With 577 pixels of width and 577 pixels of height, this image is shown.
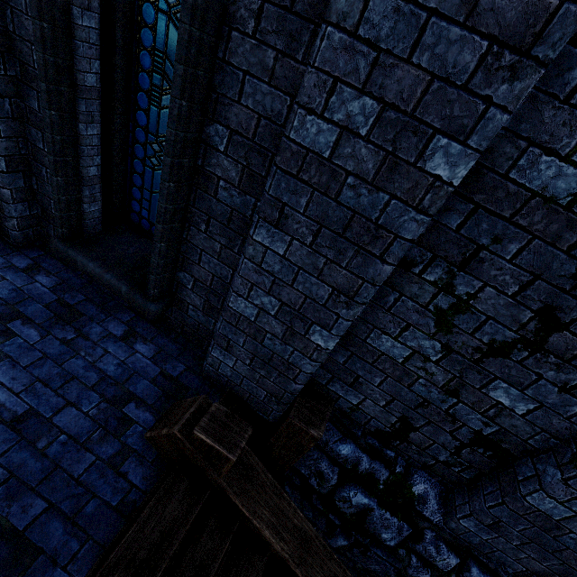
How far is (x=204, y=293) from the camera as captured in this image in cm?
310

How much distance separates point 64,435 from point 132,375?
72 cm

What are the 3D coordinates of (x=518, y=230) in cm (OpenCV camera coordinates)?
(141, -35, 176)

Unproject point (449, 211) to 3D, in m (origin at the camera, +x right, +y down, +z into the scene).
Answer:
(1.04, -0.50, 1.86)

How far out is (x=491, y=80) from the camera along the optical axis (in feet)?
4.28

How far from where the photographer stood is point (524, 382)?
218 centimetres

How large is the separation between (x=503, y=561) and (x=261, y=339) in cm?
313

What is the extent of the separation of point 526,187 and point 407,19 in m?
1.10

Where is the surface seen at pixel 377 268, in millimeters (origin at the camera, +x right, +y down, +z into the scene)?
(590, -135, 1918)

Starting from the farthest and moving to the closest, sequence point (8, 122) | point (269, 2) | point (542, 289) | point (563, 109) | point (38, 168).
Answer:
point (38, 168) > point (8, 122) > point (542, 289) > point (269, 2) > point (563, 109)

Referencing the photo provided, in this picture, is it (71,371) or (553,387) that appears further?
(71,371)

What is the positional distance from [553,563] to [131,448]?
150 inches

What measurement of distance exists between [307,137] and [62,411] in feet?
9.92

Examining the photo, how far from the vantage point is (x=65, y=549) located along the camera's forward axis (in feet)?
6.51

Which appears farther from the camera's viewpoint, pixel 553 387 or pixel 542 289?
pixel 553 387

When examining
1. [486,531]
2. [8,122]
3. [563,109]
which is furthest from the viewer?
[8,122]

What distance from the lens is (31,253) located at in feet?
12.0

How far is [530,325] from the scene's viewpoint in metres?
1.98

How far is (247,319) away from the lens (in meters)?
2.62

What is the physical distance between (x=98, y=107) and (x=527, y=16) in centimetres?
319

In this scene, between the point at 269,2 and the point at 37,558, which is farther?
the point at 37,558

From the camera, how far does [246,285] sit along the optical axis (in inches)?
95.8

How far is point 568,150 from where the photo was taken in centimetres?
152
